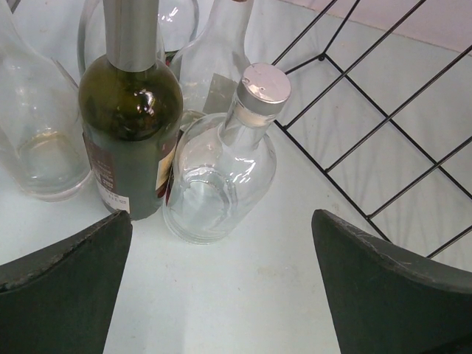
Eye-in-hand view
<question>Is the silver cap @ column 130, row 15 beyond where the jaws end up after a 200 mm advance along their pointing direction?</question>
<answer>Nope.</answer>
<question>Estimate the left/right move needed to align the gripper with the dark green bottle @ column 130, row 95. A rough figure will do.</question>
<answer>6 cm to the left.</answer>
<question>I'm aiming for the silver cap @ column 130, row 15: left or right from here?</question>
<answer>Left.</answer>
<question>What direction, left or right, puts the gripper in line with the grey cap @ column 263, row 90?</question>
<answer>Right.</answer>
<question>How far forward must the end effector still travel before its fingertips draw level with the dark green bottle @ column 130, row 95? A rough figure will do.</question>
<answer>Approximately 9 cm.</answer>
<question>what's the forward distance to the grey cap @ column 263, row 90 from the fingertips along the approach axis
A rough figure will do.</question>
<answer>Approximately 8 cm.</answer>
